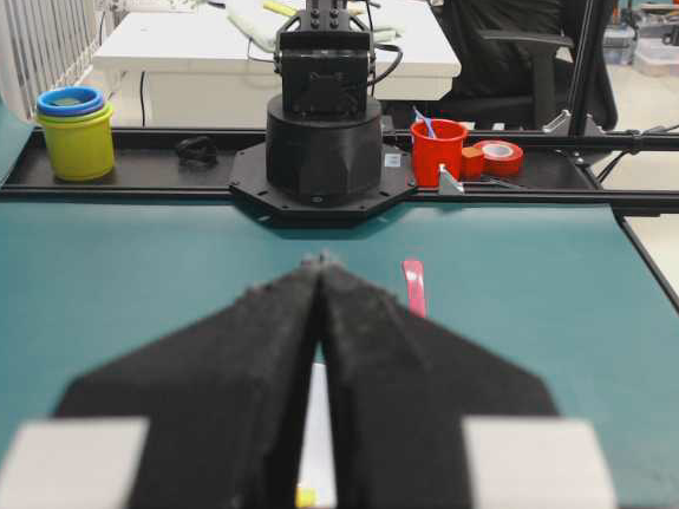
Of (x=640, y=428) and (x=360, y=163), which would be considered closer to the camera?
(x=640, y=428)

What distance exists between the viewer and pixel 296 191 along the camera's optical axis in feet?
2.511

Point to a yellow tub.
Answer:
(76,132)

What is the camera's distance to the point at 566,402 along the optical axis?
540 millimetres

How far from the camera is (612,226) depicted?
77.2 centimetres

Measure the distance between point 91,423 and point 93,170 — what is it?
820mm

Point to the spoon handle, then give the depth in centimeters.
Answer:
(412,287), 60.6 centimeters

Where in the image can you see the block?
(304, 495)

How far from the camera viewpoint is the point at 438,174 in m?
0.821

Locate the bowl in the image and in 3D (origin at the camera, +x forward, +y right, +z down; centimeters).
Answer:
[319,439], at (45.4, -1.2, 11.2)

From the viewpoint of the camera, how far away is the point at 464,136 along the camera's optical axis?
84.6cm

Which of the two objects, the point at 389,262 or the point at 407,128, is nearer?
the point at 389,262

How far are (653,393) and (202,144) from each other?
56.9 cm

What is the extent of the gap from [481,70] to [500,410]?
1913 millimetres

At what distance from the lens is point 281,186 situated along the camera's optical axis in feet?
2.552

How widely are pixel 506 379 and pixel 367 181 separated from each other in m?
0.717

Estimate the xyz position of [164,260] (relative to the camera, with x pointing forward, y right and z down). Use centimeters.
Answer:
(69.5, -16.3, 0.5)

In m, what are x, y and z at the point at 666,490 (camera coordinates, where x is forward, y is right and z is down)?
(0.471, 0.204, 0.147)

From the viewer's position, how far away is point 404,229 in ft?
2.466

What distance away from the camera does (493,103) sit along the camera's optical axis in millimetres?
1898

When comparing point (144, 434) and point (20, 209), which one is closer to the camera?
point (144, 434)

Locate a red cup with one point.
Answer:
(438, 151)
